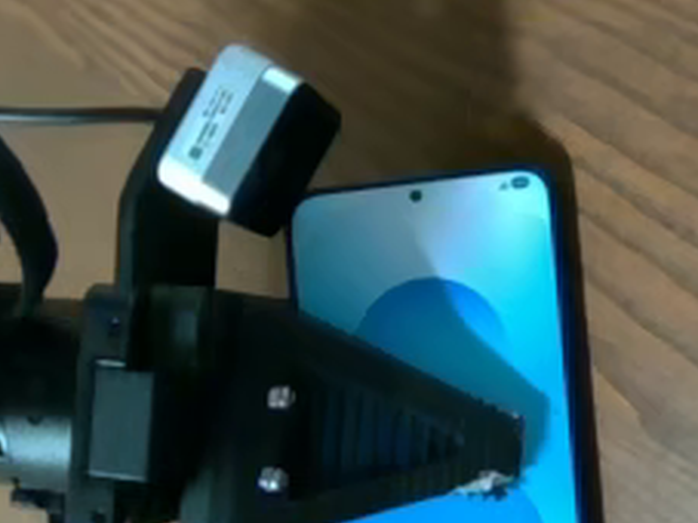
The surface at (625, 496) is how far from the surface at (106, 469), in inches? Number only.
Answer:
5.1
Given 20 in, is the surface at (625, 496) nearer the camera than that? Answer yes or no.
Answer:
yes
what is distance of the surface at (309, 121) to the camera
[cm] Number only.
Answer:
27.4
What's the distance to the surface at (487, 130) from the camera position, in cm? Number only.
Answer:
28.9
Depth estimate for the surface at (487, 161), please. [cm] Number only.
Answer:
28.8
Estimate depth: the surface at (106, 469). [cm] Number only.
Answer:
23.8
